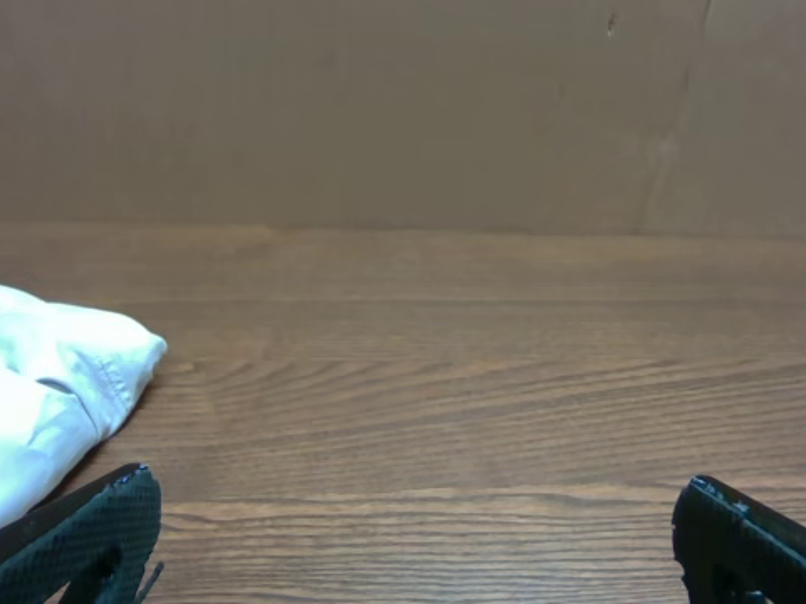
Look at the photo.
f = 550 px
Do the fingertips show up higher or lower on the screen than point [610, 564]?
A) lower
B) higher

B)

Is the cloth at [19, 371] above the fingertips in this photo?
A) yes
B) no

A)

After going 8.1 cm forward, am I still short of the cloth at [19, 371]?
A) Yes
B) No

A)

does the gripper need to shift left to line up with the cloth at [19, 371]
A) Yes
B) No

A)

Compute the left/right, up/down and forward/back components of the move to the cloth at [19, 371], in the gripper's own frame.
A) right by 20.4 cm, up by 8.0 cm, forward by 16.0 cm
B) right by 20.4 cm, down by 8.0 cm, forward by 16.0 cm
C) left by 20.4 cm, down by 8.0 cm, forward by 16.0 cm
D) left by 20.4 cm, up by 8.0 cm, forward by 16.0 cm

C)

